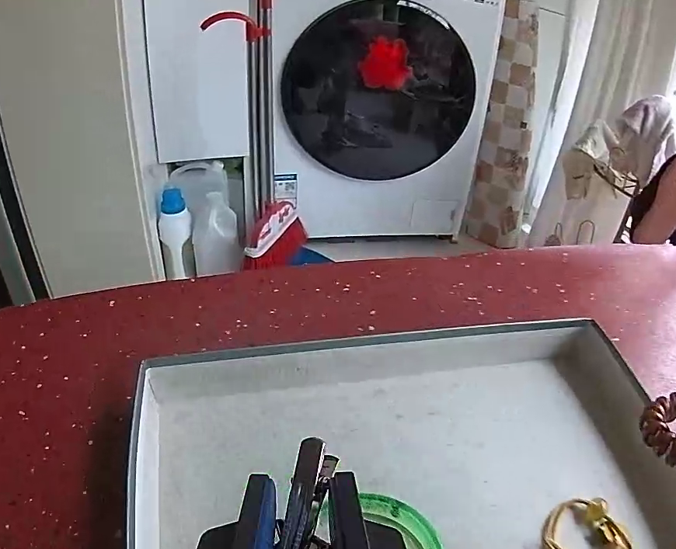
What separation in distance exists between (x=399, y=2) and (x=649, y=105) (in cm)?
60.0

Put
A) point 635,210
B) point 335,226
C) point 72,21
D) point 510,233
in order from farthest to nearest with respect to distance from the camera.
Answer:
point 510,233 → point 335,226 → point 635,210 → point 72,21

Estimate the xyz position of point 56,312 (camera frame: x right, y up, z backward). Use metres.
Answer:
(-0.211, -0.021, -0.316)

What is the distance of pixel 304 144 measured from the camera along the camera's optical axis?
1.180 m

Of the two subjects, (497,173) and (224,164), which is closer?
(224,164)

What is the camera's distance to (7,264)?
0.891 metres

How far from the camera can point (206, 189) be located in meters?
1.184

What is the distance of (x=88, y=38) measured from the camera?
0.672 meters

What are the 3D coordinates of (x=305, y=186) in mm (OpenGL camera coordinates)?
(-82, 234, -1255)

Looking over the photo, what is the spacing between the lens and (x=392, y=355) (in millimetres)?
275

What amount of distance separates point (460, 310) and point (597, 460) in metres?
0.150

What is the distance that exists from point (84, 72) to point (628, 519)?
3.036ft

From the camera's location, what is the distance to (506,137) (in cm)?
132.5

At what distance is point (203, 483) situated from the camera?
0.217 metres

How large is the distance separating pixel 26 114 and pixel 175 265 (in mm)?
527

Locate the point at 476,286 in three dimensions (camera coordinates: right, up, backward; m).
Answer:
(0.112, -0.007, -0.378)

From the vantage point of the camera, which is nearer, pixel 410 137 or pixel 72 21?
pixel 72 21

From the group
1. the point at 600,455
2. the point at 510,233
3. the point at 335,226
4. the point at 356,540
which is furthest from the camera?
the point at 510,233

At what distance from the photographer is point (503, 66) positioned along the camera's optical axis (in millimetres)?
1203

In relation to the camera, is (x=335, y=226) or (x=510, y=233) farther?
(x=510, y=233)

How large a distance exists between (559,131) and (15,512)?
1.625m

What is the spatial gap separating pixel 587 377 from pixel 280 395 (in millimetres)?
209

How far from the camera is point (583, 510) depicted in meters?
0.214
